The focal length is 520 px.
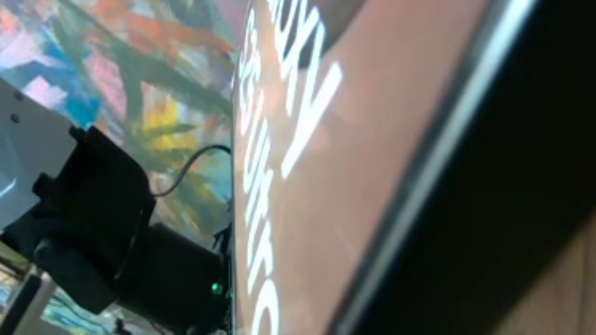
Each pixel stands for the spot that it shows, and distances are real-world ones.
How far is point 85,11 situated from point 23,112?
0.799 m

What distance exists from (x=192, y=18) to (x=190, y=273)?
703 millimetres

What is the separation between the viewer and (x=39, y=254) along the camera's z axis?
0.290 meters

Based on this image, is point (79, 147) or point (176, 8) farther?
point (176, 8)

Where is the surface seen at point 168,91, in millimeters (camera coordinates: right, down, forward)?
(-286, -167, 1121)

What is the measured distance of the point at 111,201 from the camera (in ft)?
1.035

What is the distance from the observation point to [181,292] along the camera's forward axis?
33.4 centimetres

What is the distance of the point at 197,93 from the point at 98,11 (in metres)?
0.257

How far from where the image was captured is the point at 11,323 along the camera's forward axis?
4.072 ft

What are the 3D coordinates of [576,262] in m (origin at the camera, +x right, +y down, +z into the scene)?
(0.098, 0.034, 0.195)

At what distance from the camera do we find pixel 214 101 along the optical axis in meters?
1.107

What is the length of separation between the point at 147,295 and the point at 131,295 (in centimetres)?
1.0

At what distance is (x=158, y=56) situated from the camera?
1041mm

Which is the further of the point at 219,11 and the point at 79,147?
the point at 219,11

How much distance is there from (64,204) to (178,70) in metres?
0.803

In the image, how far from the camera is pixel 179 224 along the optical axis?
1.608 metres

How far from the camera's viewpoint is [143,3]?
0.939 meters

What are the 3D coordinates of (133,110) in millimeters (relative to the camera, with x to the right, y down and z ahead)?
(-394, -135, 1205)

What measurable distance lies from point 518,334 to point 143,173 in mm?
239

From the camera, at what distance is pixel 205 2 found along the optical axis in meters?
0.902
